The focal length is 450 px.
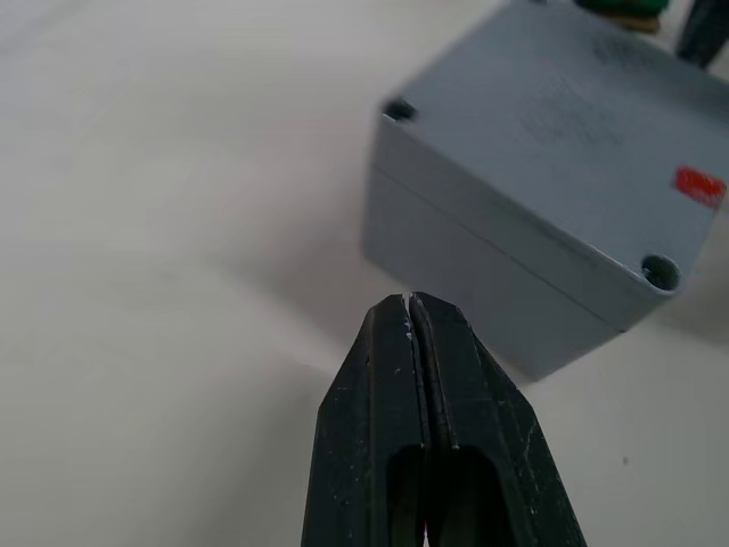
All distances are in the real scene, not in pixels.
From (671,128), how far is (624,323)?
0.051 metres

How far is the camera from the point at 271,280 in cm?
13.4

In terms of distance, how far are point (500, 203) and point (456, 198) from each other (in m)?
0.011

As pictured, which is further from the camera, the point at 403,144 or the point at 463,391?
the point at 403,144

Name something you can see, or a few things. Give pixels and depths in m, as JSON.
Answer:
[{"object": "lid", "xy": [546, 147], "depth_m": 0.100}]

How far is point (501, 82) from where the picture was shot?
109 millimetres

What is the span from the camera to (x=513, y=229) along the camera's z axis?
9.6 centimetres

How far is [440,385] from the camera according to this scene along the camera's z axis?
0.207 ft

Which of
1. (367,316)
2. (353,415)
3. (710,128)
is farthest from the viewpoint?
(710,128)

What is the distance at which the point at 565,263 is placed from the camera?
9.5cm

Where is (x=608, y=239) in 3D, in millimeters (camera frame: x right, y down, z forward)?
(48, -6, 89)

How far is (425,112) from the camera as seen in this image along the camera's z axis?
3.96 inches

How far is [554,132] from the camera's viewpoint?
102 millimetres

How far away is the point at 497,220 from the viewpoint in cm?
9.7

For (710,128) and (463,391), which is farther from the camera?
(710,128)

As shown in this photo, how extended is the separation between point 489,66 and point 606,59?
35 millimetres

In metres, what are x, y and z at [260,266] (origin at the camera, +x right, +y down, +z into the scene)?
(-0.031, -0.002, 0.136)

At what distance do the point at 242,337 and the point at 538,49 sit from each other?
0.111 meters
